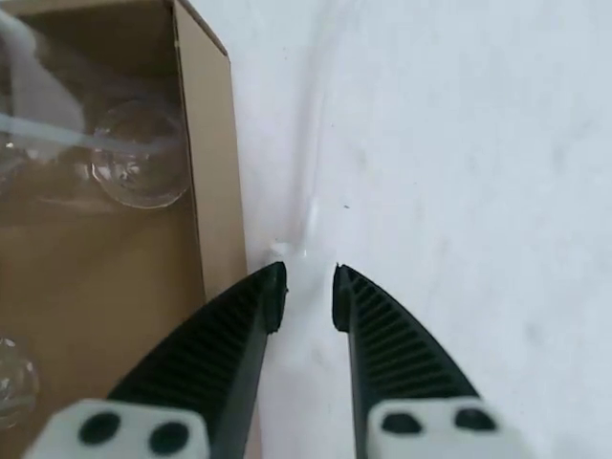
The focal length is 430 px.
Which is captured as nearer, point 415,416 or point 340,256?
point 415,416

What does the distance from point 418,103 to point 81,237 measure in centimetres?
13.9

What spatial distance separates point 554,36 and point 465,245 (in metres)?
0.082

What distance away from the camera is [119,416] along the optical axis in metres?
0.076

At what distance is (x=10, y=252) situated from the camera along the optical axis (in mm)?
172

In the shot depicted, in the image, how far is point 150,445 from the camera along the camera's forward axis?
0.070 m

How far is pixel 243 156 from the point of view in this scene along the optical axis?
0.542 ft

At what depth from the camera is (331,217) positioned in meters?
0.164

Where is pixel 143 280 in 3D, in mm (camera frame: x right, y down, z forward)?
(-67, 20, 169)

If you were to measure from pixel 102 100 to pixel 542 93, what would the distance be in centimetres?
16.4

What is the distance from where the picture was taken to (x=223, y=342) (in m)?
0.101

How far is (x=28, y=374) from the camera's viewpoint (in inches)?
6.80

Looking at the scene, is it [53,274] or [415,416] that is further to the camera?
[53,274]

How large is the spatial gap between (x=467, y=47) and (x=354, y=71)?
4.1 cm

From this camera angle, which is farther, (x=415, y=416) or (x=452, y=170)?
(x=452, y=170)

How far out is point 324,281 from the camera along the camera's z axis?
0.165 metres

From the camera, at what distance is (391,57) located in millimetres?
157

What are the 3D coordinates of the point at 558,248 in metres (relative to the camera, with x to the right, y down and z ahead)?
(0.089, 0.007, 0.159)

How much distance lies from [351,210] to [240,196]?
0.042 metres

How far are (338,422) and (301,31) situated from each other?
0.147 m

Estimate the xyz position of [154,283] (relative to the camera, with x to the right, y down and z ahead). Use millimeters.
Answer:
(-63, 21, 169)
